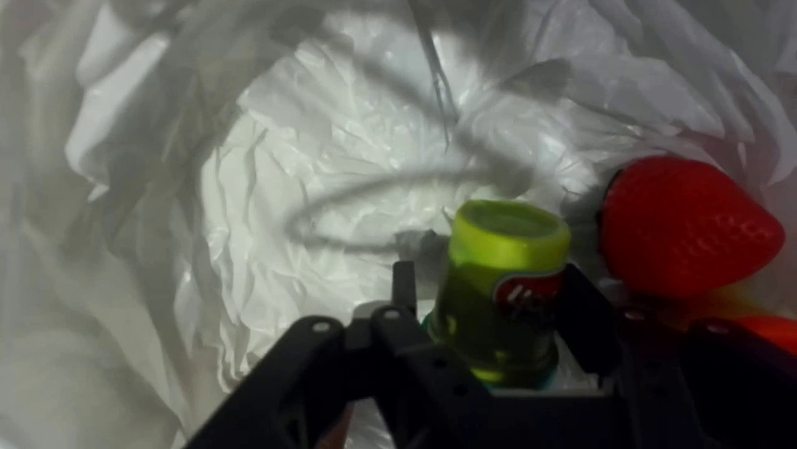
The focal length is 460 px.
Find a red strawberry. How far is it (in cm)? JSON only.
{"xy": [685, 227], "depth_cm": 12.8}
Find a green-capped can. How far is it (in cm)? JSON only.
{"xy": [485, 299], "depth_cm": 13.3}
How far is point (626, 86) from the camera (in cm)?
14.0
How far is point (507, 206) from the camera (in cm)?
14.7
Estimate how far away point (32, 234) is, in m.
0.14
